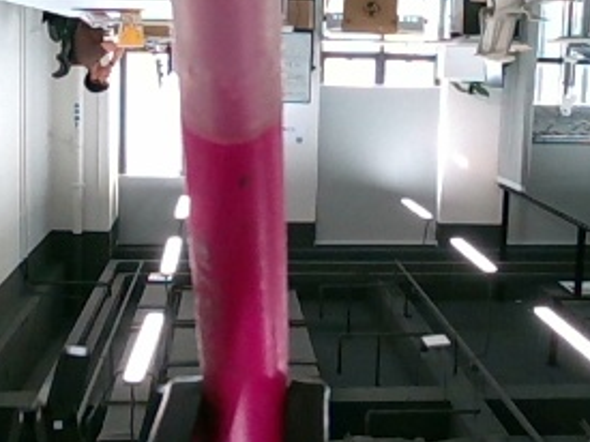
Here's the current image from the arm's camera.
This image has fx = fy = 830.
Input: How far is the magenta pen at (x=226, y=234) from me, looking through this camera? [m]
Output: roughly 0.123m
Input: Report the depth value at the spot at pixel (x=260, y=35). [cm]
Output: roughly 10.6cm
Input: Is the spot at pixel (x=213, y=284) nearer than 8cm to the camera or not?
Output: no
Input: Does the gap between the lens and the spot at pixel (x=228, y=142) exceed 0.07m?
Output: yes
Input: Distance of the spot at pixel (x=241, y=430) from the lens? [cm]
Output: roughly 14.7cm
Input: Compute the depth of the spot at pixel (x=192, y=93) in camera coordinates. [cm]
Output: roughly 11.2cm
